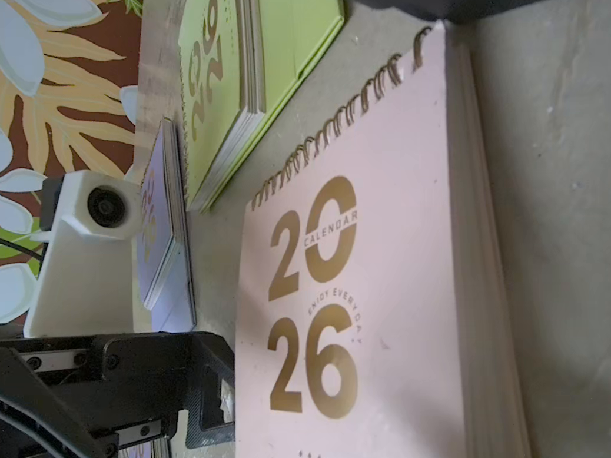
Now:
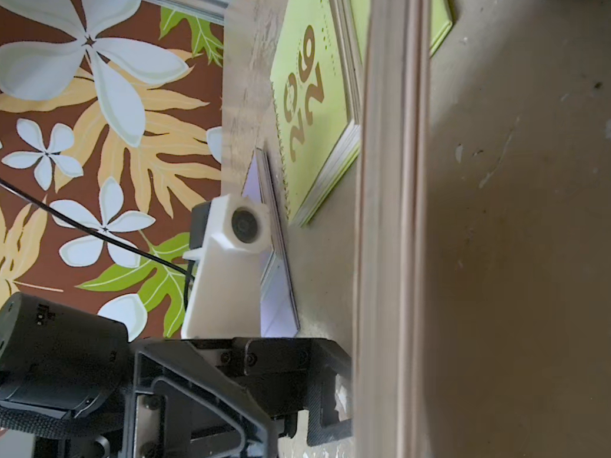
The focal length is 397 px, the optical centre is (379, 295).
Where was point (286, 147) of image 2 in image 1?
[189, 123]
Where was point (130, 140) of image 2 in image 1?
[24, 87]
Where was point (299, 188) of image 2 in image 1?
[197, 171]
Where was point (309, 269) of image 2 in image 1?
[208, 261]
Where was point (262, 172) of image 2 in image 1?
[168, 146]
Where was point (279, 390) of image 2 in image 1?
[153, 390]
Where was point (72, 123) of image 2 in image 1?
out of view
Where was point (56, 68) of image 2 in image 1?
out of view
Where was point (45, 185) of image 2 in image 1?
out of view
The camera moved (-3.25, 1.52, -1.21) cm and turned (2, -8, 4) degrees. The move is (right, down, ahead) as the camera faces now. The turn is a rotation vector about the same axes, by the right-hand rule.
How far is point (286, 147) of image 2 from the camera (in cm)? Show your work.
Match in image 1: (189, 123)
Lens distortion: small, but non-square pixels can throw off triangulation
Depth ≈ 36.2 cm
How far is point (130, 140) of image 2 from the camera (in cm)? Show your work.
Match in image 1: (24, 87)
Lens distortion: small, but non-square pixels can throw off triangulation
Depth ≈ 68.2 cm
